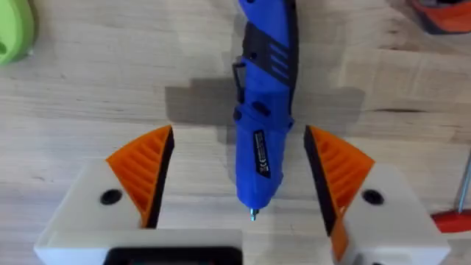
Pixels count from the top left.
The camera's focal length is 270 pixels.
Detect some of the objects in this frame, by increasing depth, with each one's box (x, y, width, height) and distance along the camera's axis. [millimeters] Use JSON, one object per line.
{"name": "green plastic object", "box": [0, 0, 35, 65], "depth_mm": 209}
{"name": "blue electric screwdriver", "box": [233, 0, 66, 221], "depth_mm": 213}
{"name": "orange and black tool", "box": [432, 154, 39, 79], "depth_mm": 324}

